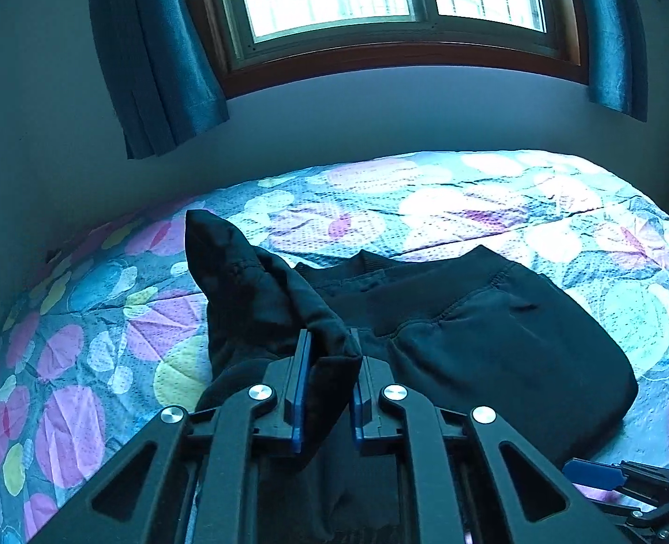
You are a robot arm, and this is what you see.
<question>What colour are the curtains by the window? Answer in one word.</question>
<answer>Blue</answer>
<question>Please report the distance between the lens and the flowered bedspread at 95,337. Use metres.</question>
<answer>0.32 meters.</answer>
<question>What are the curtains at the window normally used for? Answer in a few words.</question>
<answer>Blocking light and giving privacy.</answer>
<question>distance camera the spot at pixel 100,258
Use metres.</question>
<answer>0.50 meters.</answer>
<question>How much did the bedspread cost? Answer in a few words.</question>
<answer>The photo can't tell that.</answer>
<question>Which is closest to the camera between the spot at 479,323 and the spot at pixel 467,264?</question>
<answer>The spot at 479,323.</answer>
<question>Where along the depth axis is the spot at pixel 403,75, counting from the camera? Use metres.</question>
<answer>0.59 meters.</answer>
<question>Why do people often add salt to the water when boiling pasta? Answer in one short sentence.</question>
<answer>It gives the pasta more flavour as it cooks.</answer>
